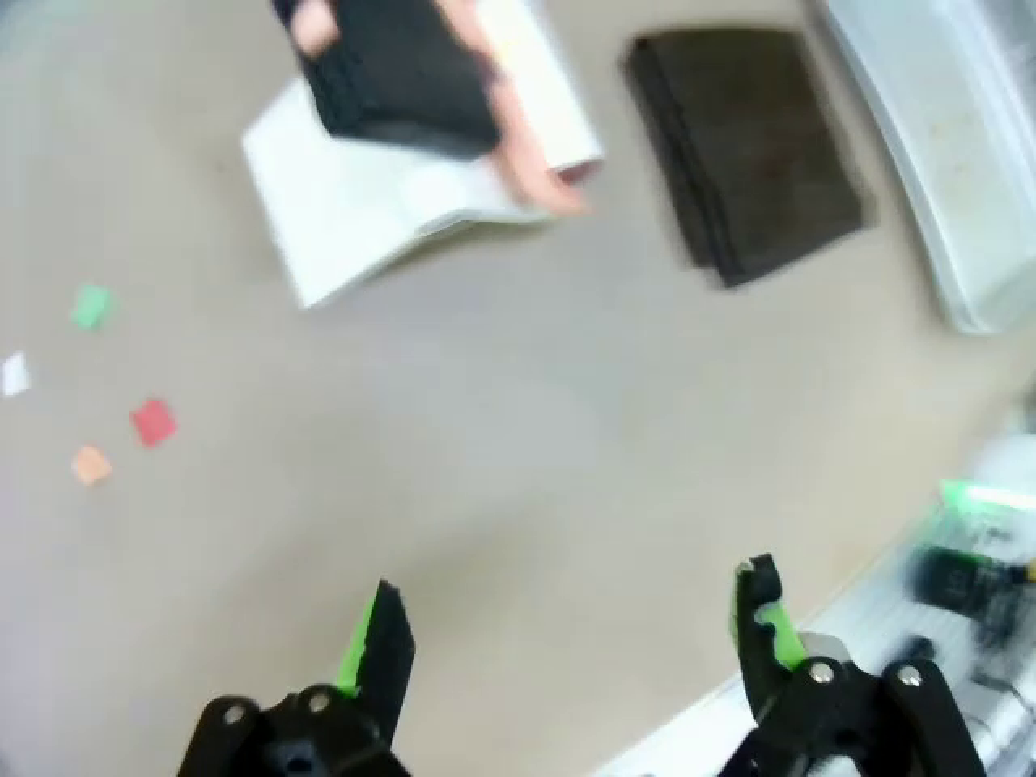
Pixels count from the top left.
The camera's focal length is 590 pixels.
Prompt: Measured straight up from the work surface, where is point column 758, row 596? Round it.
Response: About 8 inches

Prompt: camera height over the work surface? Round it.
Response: About 12 inches

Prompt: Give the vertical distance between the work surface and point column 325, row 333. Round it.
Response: About 0 inches

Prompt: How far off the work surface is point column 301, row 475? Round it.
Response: About 0 inches

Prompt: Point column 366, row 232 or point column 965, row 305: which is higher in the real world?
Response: Point column 366, row 232

